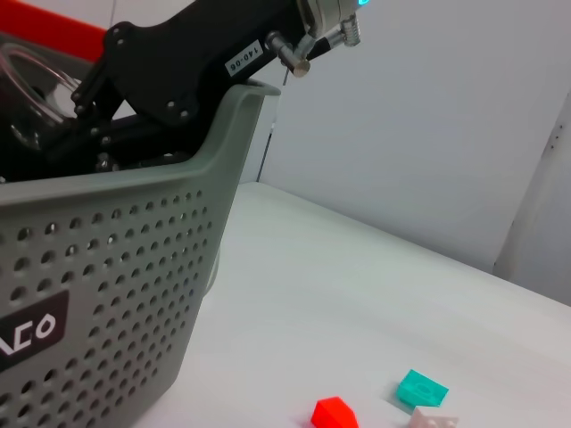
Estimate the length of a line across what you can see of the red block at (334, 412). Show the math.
Real span ≈ 2.5 cm
Edge pixels: (313, 412), (354, 412)
Span in the image = 354 − 313 = 41 px
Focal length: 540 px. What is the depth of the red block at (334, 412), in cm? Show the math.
Distance from the camera = focal length × real span / span in the image = 540 × 2.5 / 41 = 32.9 cm
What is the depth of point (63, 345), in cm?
20.3
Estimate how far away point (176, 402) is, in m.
0.321
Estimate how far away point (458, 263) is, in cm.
78.2
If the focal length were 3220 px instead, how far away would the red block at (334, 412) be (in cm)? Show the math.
Distance from the camera = focal length × real span / span in the image = 3220 × 2.5 / 41 = 196.3 cm
